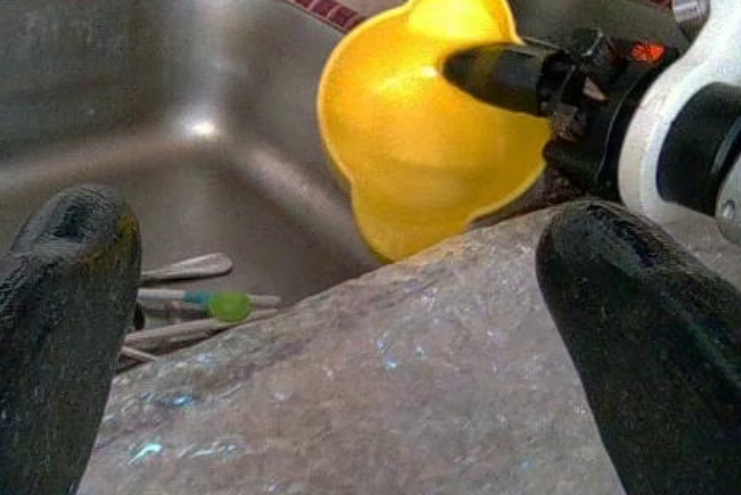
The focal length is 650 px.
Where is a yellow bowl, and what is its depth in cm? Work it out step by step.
Position in the image: (414, 132)
Opposite edges: (387, 11), (478, 216)
Span in pixels = √((478 − 387)² + (216 − 11)²) = 224 px
Physical span ≈ 10.8 cm
Distance = focal length × physical span ÷ span in pixels = 650 × 10.8 ÷ 224 = 31.3 cm
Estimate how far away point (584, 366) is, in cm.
8.8
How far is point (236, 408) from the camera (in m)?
0.14
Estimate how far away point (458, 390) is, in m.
0.15
